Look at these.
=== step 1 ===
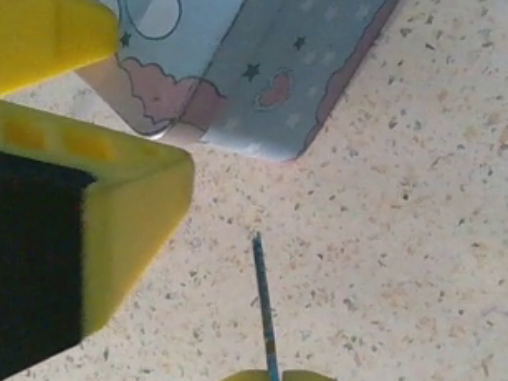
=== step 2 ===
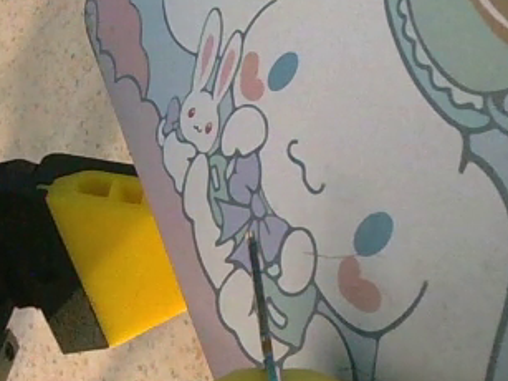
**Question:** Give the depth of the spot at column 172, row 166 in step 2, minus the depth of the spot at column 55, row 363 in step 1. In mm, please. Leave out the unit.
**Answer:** -201

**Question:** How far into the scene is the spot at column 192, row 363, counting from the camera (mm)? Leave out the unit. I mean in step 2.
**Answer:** 245

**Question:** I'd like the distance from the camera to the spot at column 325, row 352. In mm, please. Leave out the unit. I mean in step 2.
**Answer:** 102

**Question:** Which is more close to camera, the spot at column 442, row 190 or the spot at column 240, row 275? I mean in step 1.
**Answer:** spot at column 442, row 190

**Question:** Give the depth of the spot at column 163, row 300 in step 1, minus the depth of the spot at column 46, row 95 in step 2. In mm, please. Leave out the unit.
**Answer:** -54

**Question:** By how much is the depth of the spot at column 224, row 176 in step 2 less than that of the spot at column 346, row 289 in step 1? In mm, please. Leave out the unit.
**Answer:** 115

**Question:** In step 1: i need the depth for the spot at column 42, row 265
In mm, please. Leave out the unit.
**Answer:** 111

